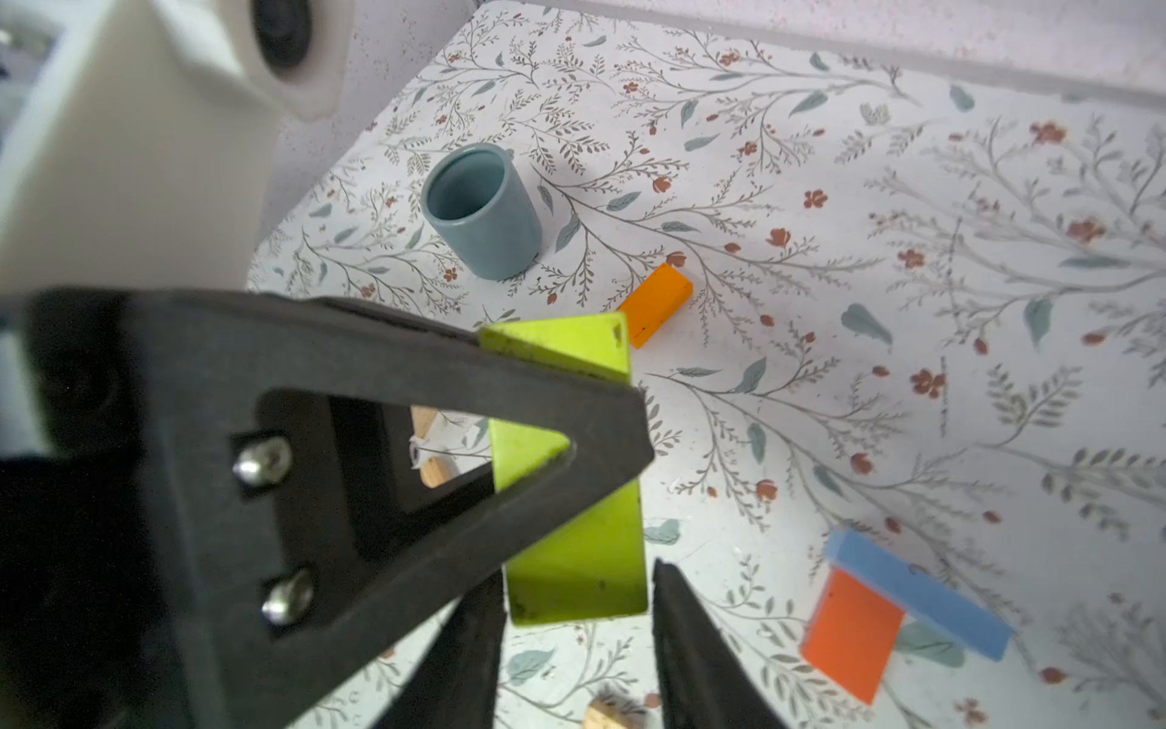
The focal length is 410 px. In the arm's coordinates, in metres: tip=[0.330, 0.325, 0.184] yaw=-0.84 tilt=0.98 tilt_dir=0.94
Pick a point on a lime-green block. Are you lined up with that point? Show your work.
Lime-green block: pixel (580, 575)
Where the gripper would land, going straight down: (575, 586)
Offset right in the picture ≈ 0.004 m
Offset up in the picture ≈ 0.002 m
Picture right, in the arm's axes = (cos(yaw), sin(yaw)) = (cos(-0.84), sin(-0.84)) = (0.667, -0.745)
Picture up, in the arm's axes = (-sin(yaw), cos(yaw)) = (0.745, 0.667)
Move = offset right × picture right + offset up × picture up = 0.004 × (0.667, -0.745) + 0.002 × (0.745, 0.667) = (0.004, -0.002) m
Target = tip + move = (0.330, 0.325) + (0.004, -0.002) = (0.334, 0.323) m
Distance to move = √(0.004² + (-0.002)²) = 0.004 m
Lined up (within 0.02 m)? 0.004 < 0.02, so yes
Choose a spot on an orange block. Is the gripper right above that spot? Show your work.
Orange block: pixel (848, 644)
Where the gripper would land, going straight down: (575, 586)
Offset right in the picture ≈ 0.087 m
Offset up in the picture ≈ -0.024 m
Picture right, in the arm's axes = (cos(yaw), sin(yaw)) = (cos(-0.84), sin(-0.84)) = (0.667, -0.745)
Picture up, in the arm's axes = (-sin(yaw), cos(yaw)) = (0.745, 0.667)
Move = offset right × picture right + offset up × picture up = 0.087 × (0.667, -0.745) + (-0.024) × (0.745, 0.667) = (0.040, -0.081) m
Target = tip + move = (0.330, 0.325) + (0.040, -0.081) = (0.370, 0.244) m
Distance to move = √(0.040² + (-0.081)²) = 0.090 m
Lined up (within 0.02 m)? 0.090 ≥ 0.02, so no
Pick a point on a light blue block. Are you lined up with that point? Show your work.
Light blue block: pixel (973, 629)
Where the gripper would land, going straight down: (575, 586)
Offset right in the picture ≈ 0.127 m
Offset up in the picture ≈ -0.016 m
Picture right, in the arm's axes = (cos(yaw), sin(yaw)) = (cos(-0.84), sin(-0.84)) = (0.667, -0.745)
Picture up, in the arm's axes = (-sin(yaw), cos(yaw)) = (0.745, 0.667)
Move = offset right × picture right + offset up × picture up = 0.127 × (0.667, -0.745) + (-0.016) × (0.745, 0.667) = (0.073, -0.105) m
Target = tip + move = (0.330, 0.325) + (0.073, -0.105) = (0.403, 0.220) m
Distance to move = √(0.073² + (-0.105)²) = 0.128 m
Lined up (within 0.02 m)? 0.128 ≥ 0.02, so no
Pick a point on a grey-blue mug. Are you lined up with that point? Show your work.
Grey-blue mug: pixel (504, 246)
Where the gripper would land, going straight down: (575, 586)
Offset right in the picture ≈ -0.093 m
Offset up in the picture ≈ 0.218 m
Picture right, in the arm's axes = (cos(yaw), sin(yaw)) = (cos(-0.84), sin(-0.84)) = (0.667, -0.745)
Picture up, in the arm's axes = (-sin(yaw), cos(yaw)) = (0.745, 0.667)
Move = offset right × picture right + offset up × picture up = -0.093 × (0.667, -0.745) + 0.218 × (0.745, 0.667) = (0.100, 0.215) m
Target = tip + move = (0.330, 0.325) + (0.100, 0.215) = (0.430, 0.540) m
Distance to move = √(0.100² + 0.215²) = 0.237 m
Lined up (within 0.02 m)? 0.237 ≥ 0.02, so no
